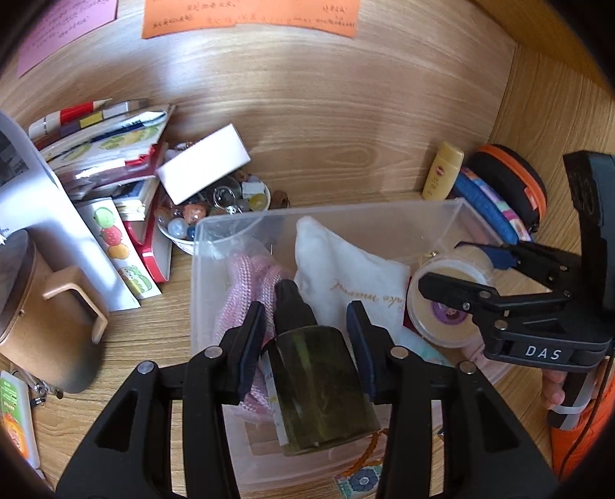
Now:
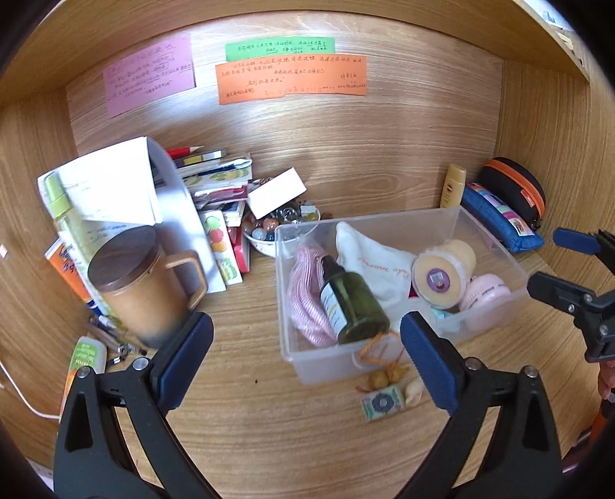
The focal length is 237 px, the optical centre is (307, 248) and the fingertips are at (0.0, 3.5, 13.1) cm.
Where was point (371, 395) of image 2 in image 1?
[349, 474]
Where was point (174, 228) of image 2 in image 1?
[53, 230]
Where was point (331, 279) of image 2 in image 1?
[288, 334]
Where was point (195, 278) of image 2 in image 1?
[87, 305]
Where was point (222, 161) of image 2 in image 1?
[128, 117]
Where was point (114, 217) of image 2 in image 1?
out of view
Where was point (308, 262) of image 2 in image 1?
[246, 287]
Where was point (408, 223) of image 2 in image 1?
[399, 217]
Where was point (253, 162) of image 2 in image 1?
[175, 117]
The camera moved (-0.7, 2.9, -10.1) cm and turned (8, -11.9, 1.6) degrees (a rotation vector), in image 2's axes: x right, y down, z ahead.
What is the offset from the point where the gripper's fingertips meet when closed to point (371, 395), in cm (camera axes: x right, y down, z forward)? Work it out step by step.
In image 1: (349, 474)
Lens distortion: too large to triangulate
Depth by eye ≈ 16.8 cm
Right of the camera ≈ 5.5 cm
Down from the camera ≈ 12.5 cm
Offset = (right, down, depth) - fingertips = (5.5, 12.5, 16.8) - (0.0, 3.5, 13.1) = (5.5, 9.0, 3.7) cm
Between the fingers? no
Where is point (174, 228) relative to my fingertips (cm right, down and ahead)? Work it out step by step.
In image 1: (53, 230)
Lens distortion: large, but it mostly cancels out here
With the camera's turn undone = (53, 230) rotated by (-8, 11.9, -1.6) degrees = (140, 269)
Disparity in y = 269 - 228 = 41 px
Pixels from centre = 269 - 248 = 21 px
Depth = (focal length * move down - pixels from centre * move ahead) / disparity = (237 * 2.9 - 21 * (-10.1)) / 41 = (687.3 - (-212.1)) / 41 = 899.4 / 41 = 21.9 cm
Right of the camera ≈ -14.0 cm
Down from the camera ≈ -2.1 cm
Offset = (right, down, depth) - fingertips = (-14.0, -2.1, 21.9) - (0.0, 3.5, 13.1) = (-14.0, -5.6, 8.8) cm
Between the fingers? no
